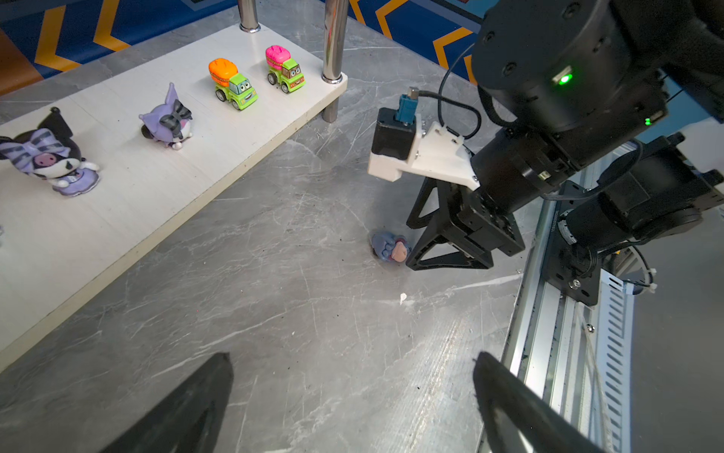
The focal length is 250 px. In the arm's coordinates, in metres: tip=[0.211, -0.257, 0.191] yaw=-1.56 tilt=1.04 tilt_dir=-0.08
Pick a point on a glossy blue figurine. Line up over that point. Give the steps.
Glossy blue figurine: at (390, 246)
Going straight down, the gripper lands at: (326, 382)
Error right in the image ≈ 0.066 m
Error up in the image ≈ 0.128 m
Image right, in the arm's axes = (cos(yaw), sin(yaw)) = (cos(-1.56), sin(-1.56)) = (0.011, -1.000)
Image up, in the arm's axes = (-sin(yaw), cos(yaw)) = (1.000, 0.011)
Move = error right × image right + error up × image up = 0.066 × (0.011, -1.000) + 0.128 × (1.000, 0.011) = (0.129, -0.065) m
New position = tip + move = (0.211, -0.257) + (0.129, -0.065) = (0.340, -0.322) m
Distance to move = √(0.129² + (-0.065)²) = 0.144 m
Lined up before the move (within 0.02 m)? 0.144 ≥ 0.02, so no
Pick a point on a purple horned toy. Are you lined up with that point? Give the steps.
Purple horned toy: at (167, 123)
Going straight down, the gripper lands at: (326, 382)
Error right in the image ≈ -0.164 m
Error up in the image ≈ 0.189 m
Image right, in the arm's axes = (cos(yaw), sin(yaw)) = (cos(-1.56), sin(-1.56)) = (0.011, -1.000)
Image up, in the arm's axes = (-sin(yaw), cos(yaw)) = (1.000, 0.011)
Move = error right × image right + error up × image up = -0.164 × (0.011, -1.000) + 0.189 × (1.000, 0.011) = (0.187, 0.166) m
New position = tip + move = (0.211, -0.257) + (0.187, 0.166) = (0.398, -0.091) m
Distance to move = √(0.187² + 0.166²) = 0.250 m
Lined up (within 0.02 m)? 0.250 ≥ 0.02, so no
